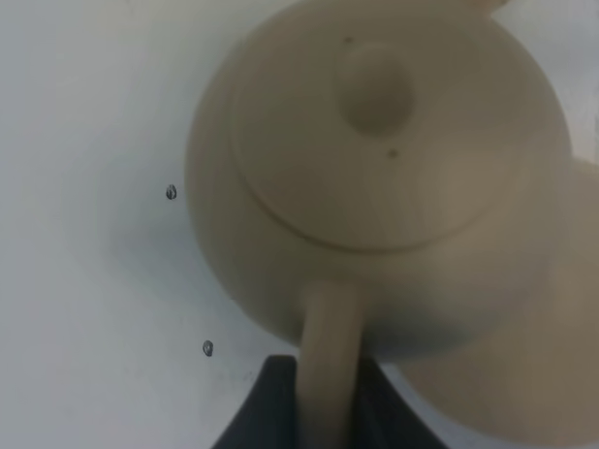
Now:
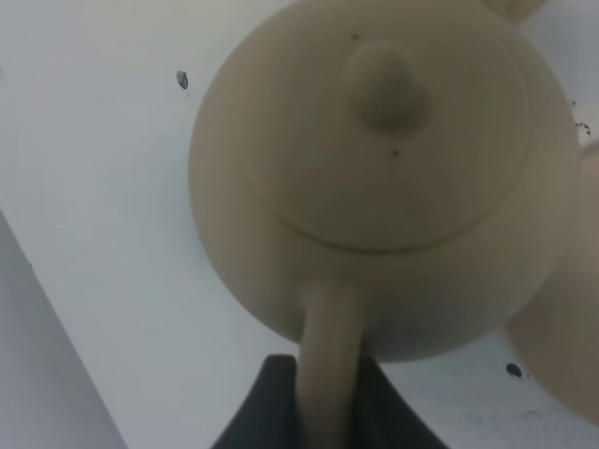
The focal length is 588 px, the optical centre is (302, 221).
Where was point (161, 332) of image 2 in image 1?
[21, 229]
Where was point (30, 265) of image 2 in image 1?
out of view
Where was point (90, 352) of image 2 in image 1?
out of view
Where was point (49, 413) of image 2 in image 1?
out of view
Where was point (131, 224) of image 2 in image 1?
[18, 103]
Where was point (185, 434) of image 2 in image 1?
[18, 345]
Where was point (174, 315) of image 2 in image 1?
[42, 214]
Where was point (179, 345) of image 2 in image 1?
[39, 248]
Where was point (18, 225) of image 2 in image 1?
out of view
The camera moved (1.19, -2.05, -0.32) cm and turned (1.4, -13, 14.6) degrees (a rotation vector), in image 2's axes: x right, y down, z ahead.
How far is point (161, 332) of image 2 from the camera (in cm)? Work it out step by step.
In image 1: (21, 229)
Lens distortion: small
Corrected for the turn = (21, 229) rotated by (-1.4, 13, -14.6) degrees = (181, 291)
Parallax in y = 291 - 332 = -41 px
Pixels from centre = 291 - 221 = 70 px
Depth = (focal length · move down - pixels from centre · move ahead) / parallax = (588 · (-2.05) - 70 · (-0.32)) / (-41) = (-1205.4 - (-22.4)) / (-41) = -1183 / (-41) = 28.9 cm
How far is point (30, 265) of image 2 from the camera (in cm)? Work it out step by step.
In image 1: out of view, so can't triangulate
Depth by eye ≈ 34.3 cm
